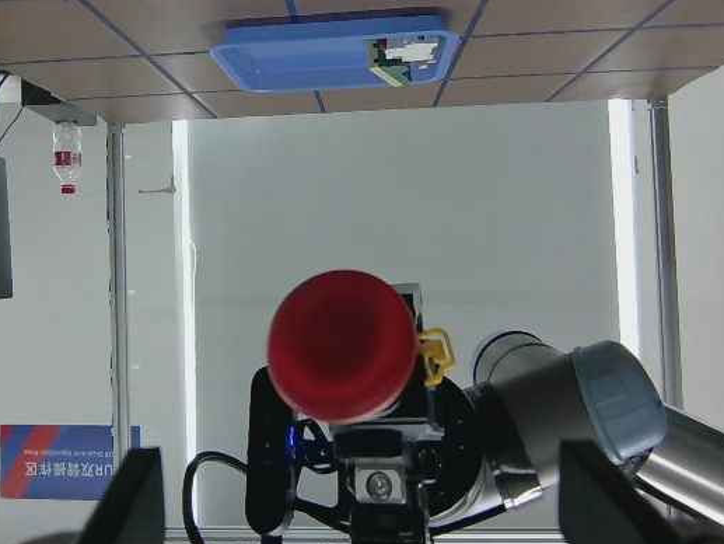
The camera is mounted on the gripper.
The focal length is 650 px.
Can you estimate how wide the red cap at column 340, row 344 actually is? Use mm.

50 millimeters wide.

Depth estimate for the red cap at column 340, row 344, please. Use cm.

Looks like 21.2 centimeters.

